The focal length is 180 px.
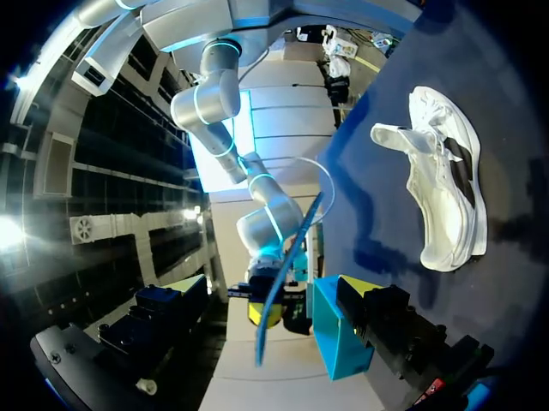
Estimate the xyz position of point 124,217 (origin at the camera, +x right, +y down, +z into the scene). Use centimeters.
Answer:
(-304.2, 14.8, 280.9)

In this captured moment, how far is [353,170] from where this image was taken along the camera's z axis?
59.8 centimetres

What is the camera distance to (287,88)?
83.51 inches

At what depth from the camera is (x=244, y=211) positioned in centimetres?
244.0

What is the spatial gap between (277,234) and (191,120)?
0.374 m

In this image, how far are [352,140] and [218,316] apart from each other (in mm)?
5475

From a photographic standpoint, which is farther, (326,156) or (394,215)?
(326,156)

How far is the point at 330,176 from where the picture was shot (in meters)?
0.849

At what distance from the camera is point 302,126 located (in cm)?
220.4

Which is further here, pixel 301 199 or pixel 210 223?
pixel 210 223

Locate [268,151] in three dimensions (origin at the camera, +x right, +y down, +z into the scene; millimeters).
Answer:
(-53, -745, 2252)

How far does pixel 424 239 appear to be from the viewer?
272 mm

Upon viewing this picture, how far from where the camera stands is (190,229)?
16.467 feet

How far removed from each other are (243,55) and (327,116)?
6.778ft

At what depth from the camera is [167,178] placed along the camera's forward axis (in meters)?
4.159

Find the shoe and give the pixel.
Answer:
(442, 193)

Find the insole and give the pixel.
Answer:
[277, 284]

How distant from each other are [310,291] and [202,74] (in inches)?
65.06

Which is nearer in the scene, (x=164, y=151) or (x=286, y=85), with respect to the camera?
(x=286, y=85)
